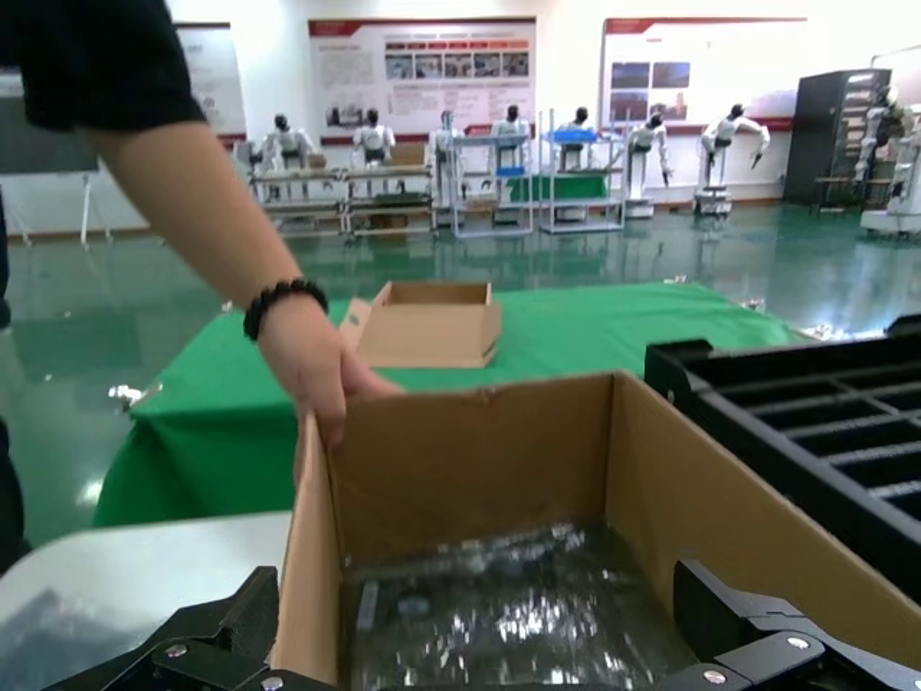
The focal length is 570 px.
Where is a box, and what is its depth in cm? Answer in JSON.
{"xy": [418, 324], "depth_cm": 112.9}
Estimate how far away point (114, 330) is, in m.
3.734
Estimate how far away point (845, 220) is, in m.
7.294
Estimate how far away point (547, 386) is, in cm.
44.2
